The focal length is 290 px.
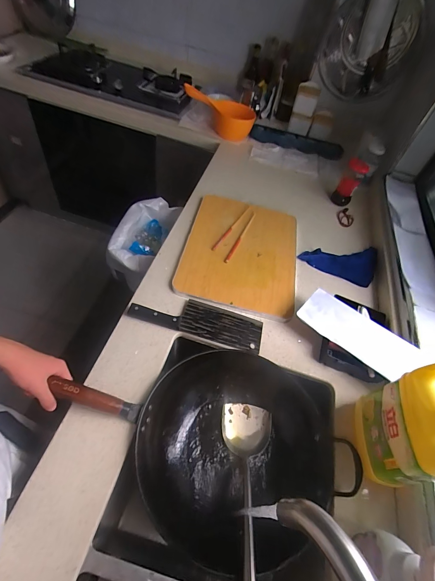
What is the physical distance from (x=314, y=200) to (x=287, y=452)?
33.72 inches

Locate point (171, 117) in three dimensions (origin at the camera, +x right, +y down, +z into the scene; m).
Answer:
(-0.195, -0.714, 1.229)

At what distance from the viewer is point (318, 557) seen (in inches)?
23.37

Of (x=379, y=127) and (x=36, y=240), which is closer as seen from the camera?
(x=379, y=127)

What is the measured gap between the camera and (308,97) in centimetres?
128.4

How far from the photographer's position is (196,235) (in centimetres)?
81.9

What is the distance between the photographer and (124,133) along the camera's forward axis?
1.280m

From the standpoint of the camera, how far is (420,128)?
1.028 m

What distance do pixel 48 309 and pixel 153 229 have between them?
1164 mm

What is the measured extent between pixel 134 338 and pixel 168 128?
3.151 ft

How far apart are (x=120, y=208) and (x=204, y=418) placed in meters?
1.361

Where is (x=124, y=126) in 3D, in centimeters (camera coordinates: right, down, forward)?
(-39.4, -69.0, 124.6)

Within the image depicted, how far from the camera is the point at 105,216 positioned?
170.7cm

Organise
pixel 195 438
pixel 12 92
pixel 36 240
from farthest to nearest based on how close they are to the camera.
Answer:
pixel 36 240, pixel 12 92, pixel 195 438

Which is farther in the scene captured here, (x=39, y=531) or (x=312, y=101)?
(x=312, y=101)

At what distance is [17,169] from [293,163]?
1.437 meters

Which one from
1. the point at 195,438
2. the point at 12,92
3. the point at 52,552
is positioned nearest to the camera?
the point at 52,552

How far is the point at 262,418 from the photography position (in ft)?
2.077

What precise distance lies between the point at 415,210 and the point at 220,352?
806 mm

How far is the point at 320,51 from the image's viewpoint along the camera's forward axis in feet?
4.566

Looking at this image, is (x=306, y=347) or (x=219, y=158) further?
(x=219, y=158)

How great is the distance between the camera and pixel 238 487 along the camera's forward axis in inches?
21.84

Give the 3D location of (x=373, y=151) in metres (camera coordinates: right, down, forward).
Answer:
(0.570, -0.508, 1.099)
